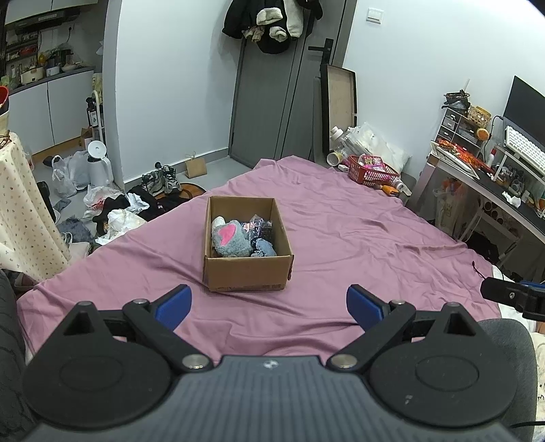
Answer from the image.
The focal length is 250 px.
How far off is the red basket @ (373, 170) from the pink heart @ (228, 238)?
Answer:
64.9 centimetres.
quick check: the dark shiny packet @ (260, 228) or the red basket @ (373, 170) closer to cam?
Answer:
The dark shiny packet.
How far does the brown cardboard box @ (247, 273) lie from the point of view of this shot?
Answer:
43.5 centimetres.
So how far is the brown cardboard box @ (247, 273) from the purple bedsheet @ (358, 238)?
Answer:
33.6 centimetres.
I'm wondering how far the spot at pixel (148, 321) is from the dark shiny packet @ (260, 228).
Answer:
45.2 centimetres.
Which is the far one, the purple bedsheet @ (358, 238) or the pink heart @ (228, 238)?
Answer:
The purple bedsheet.
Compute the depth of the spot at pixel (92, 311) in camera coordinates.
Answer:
7.1 centimetres.
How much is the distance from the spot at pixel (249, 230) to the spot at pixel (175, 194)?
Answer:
104.6 centimetres.
